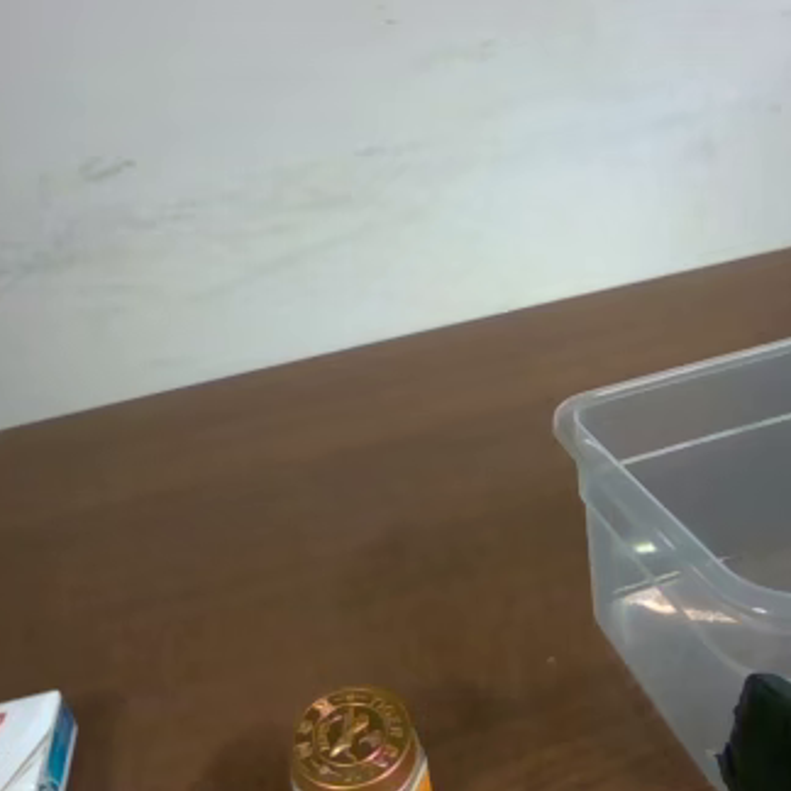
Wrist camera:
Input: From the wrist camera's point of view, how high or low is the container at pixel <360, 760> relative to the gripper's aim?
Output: 4.6 inches down
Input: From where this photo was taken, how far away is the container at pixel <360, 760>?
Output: 9.3 inches
